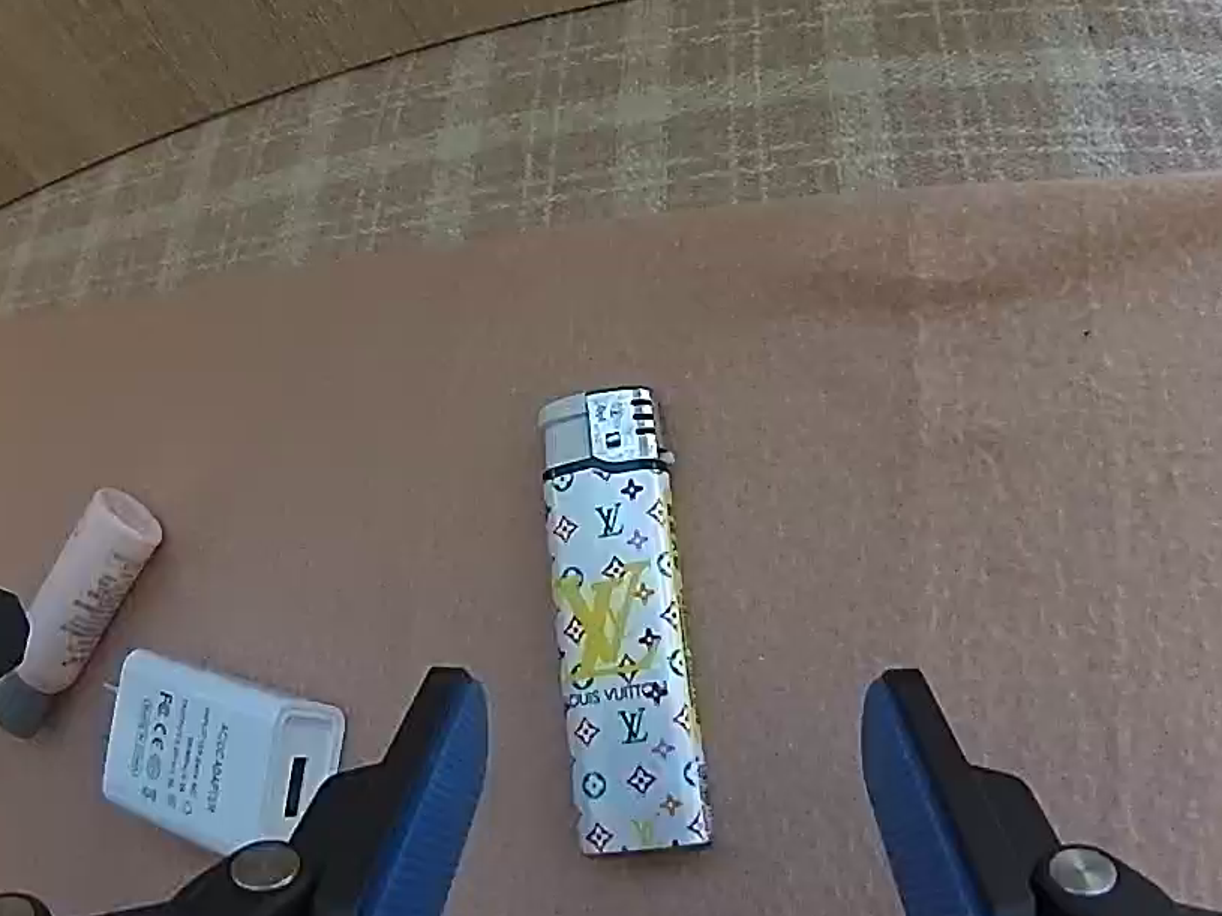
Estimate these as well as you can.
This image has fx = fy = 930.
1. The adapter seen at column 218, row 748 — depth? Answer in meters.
approximately 0.156 meters
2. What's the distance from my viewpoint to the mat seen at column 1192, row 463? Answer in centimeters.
approximately 14.2 centimeters
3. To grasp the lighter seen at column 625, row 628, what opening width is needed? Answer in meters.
approximately 0.023 meters
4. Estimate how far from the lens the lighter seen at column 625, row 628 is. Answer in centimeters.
approximately 15.3 centimeters
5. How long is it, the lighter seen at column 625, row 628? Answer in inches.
approximately 3.2 inches
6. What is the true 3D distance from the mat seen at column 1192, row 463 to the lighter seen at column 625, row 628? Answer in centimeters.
approximately 10.2 centimeters
